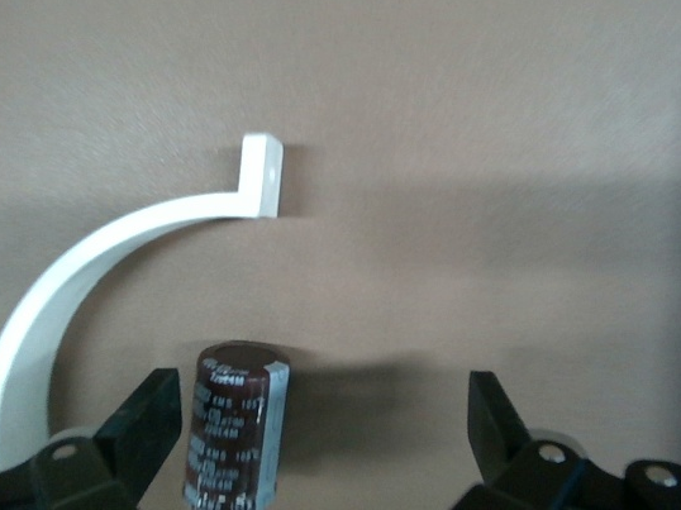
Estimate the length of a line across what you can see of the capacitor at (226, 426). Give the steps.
Physical span ≈ 2.7 cm
Edges: (191, 422), (279, 432)
Span in the image = √((279 - 191)² + (432 - 422)²) = 89 px
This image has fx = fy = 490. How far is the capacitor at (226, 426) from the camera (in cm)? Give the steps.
Distance = focal length × physical span / span in the image = 490 × 2.7 / 89 = 14.9 cm
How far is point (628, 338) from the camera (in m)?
0.170
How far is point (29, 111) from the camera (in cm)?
17.2
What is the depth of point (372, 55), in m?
0.167
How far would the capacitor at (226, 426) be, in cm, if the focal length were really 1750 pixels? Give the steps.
Distance = focal length × physical span / span in the image = 1750 × 2.7 / 89 = 53.1 cm
